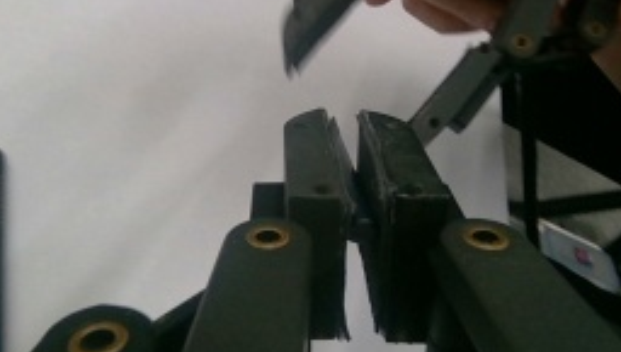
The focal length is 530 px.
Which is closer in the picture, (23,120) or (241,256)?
(241,256)

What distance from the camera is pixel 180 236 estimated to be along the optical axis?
0.20 meters

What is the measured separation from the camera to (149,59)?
0.898ft

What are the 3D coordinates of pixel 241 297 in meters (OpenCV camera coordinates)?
(-0.008, 0.015, 0.064)

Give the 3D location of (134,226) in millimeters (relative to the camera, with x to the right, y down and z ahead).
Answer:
(-67, 19, 200)

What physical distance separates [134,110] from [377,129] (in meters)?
0.17

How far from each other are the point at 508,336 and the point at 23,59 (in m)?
0.25

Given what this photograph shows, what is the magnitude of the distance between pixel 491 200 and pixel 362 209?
0.723 feet

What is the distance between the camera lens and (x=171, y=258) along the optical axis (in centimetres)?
19.7

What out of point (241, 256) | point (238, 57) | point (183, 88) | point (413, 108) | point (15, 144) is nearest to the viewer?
point (241, 256)

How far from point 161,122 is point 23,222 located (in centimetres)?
8.0

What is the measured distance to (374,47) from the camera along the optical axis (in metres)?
0.37

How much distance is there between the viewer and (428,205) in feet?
0.27

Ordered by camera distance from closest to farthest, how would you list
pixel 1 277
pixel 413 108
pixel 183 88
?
pixel 1 277, pixel 183 88, pixel 413 108

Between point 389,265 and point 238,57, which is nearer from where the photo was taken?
point 389,265

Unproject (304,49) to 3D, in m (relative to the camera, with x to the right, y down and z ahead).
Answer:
(-0.002, -0.037, 0.155)

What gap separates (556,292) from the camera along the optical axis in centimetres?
6.5

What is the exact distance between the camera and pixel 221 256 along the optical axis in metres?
0.07

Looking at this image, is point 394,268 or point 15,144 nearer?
point 394,268

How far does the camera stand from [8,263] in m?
0.17

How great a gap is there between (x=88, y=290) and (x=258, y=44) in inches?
7.63

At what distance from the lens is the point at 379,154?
0.09 metres
